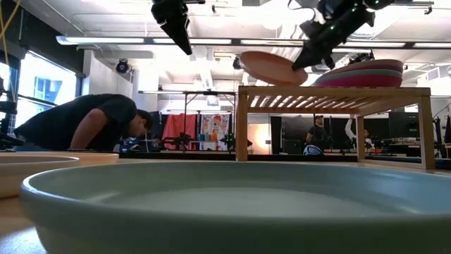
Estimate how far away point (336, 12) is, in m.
0.602
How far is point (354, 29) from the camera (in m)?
0.576
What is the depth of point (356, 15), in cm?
55.6
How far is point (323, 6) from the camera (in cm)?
62.3
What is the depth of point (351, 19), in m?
0.561
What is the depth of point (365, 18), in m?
0.559
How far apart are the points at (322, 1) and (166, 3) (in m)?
0.447
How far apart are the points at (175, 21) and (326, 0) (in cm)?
42.3
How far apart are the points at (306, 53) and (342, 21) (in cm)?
10.8
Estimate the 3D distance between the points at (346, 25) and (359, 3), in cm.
7.8
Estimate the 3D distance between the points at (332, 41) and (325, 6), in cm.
11.1
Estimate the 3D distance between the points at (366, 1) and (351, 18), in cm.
4.2
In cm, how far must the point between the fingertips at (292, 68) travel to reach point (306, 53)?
5.5
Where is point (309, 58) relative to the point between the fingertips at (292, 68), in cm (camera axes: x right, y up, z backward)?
3.2, 1.5, 4.4
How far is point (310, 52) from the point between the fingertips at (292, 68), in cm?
6.2
